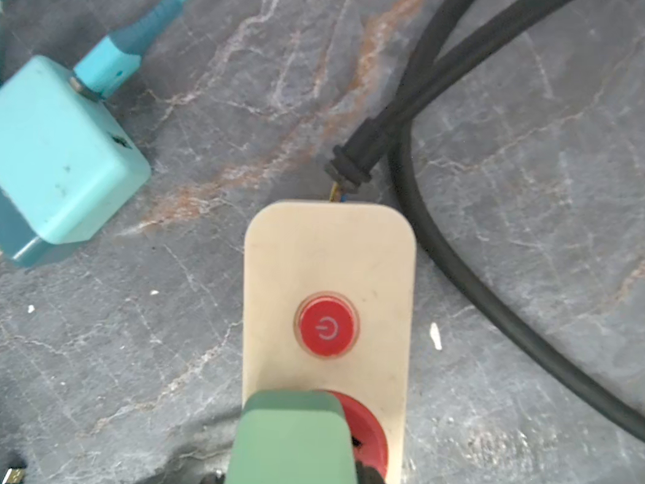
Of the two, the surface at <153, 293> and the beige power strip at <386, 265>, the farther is the surface at <153, 293>.
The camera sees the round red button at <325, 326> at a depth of 11cm.
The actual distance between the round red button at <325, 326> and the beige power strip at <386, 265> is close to 2cm.
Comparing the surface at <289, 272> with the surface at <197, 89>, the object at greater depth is the surface at <197, 89>.
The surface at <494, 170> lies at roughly 14cm from the camera.
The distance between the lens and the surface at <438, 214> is 14cm.
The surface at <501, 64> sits 14cm from the camera.
